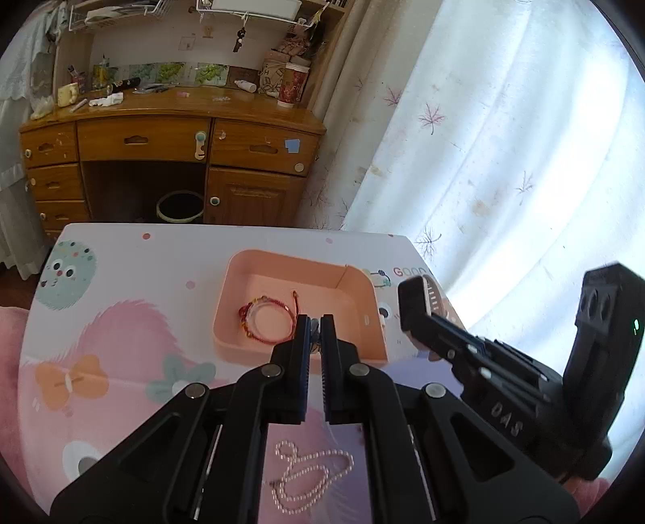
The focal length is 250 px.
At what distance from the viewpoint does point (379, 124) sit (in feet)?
1.69

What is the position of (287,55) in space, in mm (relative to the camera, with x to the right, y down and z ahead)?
(-129, -865, 829)

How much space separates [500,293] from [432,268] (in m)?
0.16

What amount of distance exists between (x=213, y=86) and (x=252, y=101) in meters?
0.32

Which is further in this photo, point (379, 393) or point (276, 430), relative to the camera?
point (276, 430)

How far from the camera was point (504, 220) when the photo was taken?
323mm

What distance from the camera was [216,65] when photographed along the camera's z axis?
853 millimetres

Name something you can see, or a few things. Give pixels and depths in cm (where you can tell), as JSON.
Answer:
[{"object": "wooden desk", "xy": [169, 137], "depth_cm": 59.4}, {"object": "pearl necklace", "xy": [311, 476]}, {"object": "pink tray", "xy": [365, 298], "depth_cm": 30.9}, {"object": "red beaded bracelet", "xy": [268, 319]}]

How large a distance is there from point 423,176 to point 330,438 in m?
0.49

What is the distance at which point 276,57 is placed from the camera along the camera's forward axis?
32.63 inches

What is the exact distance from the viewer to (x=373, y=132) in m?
0.53

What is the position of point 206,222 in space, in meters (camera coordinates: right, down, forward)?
(-0.405, -0.111, 0.846)

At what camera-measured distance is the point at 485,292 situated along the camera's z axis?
346 millimetres

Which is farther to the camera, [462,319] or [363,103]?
[363,103]

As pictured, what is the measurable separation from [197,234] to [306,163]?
1.784 feet

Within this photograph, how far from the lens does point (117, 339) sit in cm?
19.4

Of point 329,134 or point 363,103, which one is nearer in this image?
point 363,103

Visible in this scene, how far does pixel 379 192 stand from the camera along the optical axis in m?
0.51
